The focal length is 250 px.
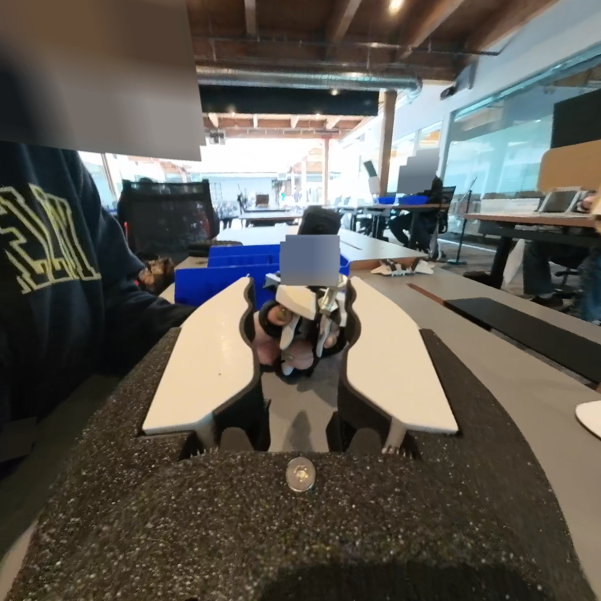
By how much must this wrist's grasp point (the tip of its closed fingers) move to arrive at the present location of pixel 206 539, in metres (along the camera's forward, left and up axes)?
(-0.102, 0.015, -0.049)

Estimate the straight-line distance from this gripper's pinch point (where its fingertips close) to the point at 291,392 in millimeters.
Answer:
175

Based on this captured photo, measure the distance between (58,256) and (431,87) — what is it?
6905 mm

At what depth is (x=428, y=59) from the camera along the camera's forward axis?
4208 mm

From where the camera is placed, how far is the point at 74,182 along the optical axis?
269 millimetres

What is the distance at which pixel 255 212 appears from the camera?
12.176ft

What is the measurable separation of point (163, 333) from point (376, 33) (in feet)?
18.564

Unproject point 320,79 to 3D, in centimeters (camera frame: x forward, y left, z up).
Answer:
(393.9, -31.5, 346.0)

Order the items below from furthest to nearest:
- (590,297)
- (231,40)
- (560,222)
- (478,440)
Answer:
(231,40) > (590,297) > (560,222) > (478,440)

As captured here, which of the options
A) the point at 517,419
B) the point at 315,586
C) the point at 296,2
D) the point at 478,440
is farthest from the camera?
the point at 296,2

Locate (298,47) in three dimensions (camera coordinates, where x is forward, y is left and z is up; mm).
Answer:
(3815, 31, 3833)

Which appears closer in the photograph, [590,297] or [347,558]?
[347,558]

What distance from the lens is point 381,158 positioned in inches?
193.10

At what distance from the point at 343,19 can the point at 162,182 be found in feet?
12.268

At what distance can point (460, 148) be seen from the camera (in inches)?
188.42

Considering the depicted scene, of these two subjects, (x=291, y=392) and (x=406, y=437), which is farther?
(x=291, y=392)

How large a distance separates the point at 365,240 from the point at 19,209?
3.401 ft

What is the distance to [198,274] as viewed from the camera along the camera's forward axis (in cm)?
39.3

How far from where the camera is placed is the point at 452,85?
180.44 inches

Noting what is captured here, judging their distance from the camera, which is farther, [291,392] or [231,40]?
[231,40]

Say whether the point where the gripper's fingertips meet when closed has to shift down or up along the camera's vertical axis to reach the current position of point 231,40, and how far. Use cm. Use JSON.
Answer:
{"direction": "up", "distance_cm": 375.6}

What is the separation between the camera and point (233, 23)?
349.1 centimetres

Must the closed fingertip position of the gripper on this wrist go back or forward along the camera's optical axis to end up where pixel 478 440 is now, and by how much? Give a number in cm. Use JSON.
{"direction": "back", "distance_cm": 8.5}

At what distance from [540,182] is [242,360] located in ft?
7.374

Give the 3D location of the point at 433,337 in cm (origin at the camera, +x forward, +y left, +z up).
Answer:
(8.6, -4.5, -1.3)

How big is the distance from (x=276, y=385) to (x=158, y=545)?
0.835ft

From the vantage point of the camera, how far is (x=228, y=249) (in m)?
0.585
